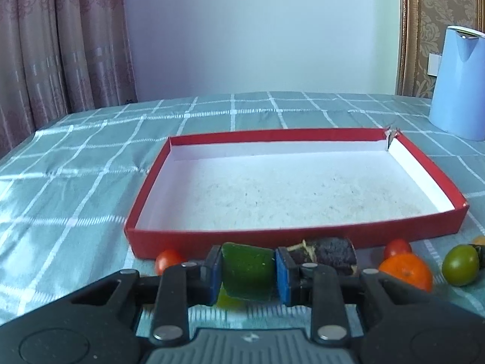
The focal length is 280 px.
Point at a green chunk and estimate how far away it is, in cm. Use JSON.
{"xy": [249, 267], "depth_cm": 13.9}
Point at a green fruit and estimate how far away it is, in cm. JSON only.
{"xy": [461, 262], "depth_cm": 16.7}
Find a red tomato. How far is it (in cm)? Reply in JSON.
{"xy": [169, 257], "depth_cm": 19.8}
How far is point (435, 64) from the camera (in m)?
0.870
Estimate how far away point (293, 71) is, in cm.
112.9
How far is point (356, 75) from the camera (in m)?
1.077
